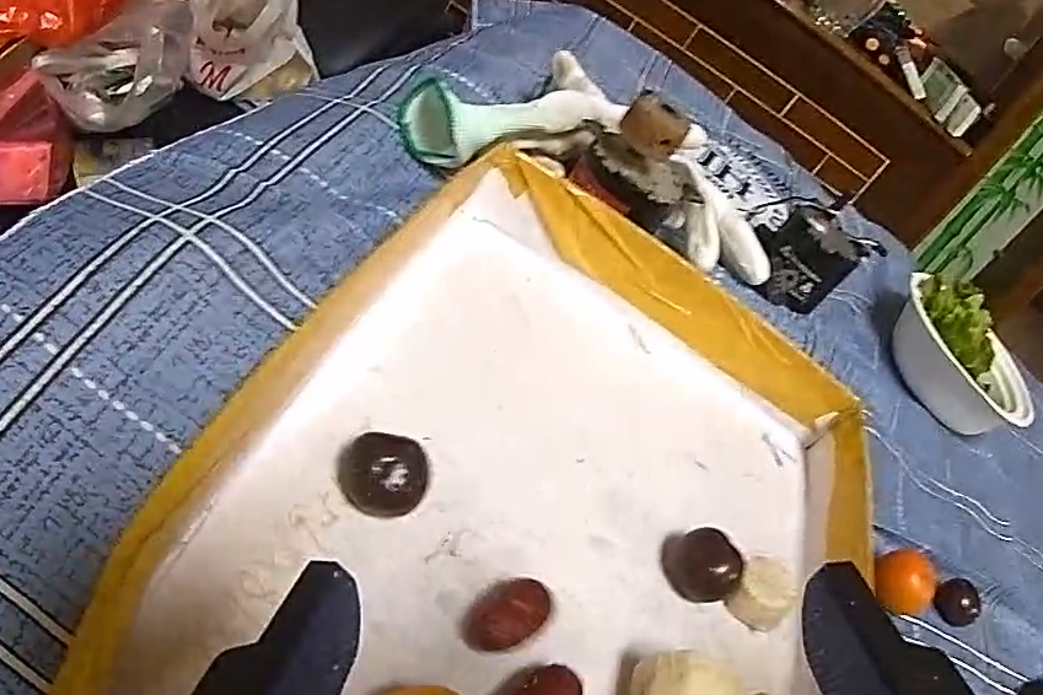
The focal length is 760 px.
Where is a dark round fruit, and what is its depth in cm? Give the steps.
Location: (385, 468)
Opposite edges: (338, 466), (428, 483)
Apparent size = √((428 - 338)² + (483 - 466)²) = 92 px
Real size ≈ 2.8 cm
Depth = focal length × real size / apparent size = 760 × 2.8 / 92 = 23.1 cm
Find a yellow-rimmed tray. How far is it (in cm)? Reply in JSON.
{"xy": [589, 396], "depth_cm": 32.4}
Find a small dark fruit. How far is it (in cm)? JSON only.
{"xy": [957, 601], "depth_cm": 36.2}
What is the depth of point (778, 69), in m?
1.113
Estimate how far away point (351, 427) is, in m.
0.247
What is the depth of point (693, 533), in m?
0.280
